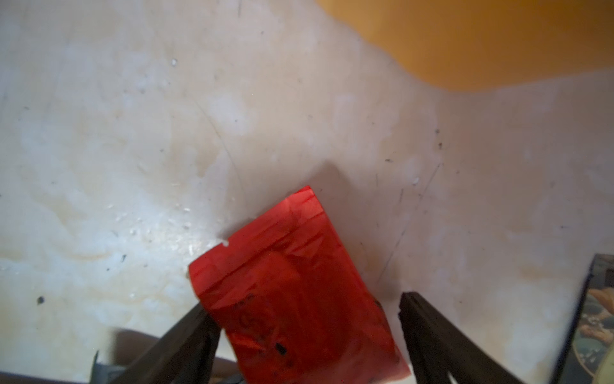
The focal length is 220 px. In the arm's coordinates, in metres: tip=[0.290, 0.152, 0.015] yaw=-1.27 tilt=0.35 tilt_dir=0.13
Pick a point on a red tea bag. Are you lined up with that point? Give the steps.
Red tea bag: pixel (291, 282)
Where the gripper would land: (309, 312)
Gap right in the picture: about -0.008 m
Gap up in the picture: about 0.022 m
Picture right, in the arm's axes = (cos(yaw), sin(yaw)) = (cos(-1.27), sin(-1.27)) = (0.296, -0.955)
Picture up, in the arm's axes = (-sin(yaw), cos(yaw)) = (0.955, 0.296)
Move = gap right * picture right + gap up * picture up = -0.008 * (0.296, -0.955) + 0.022 * (0.955, 0.296) = (0.019, 0.014) m
New position = tip + move = (0.290, 0.152) + (0.019, 0.014) = (0.309, 0.166) m
Distance to move = sqrt(0.019^2 + 0.014^2) = 0.024 m
Lined up (within 0.02 m)? 0.024 >= 0.02, so no
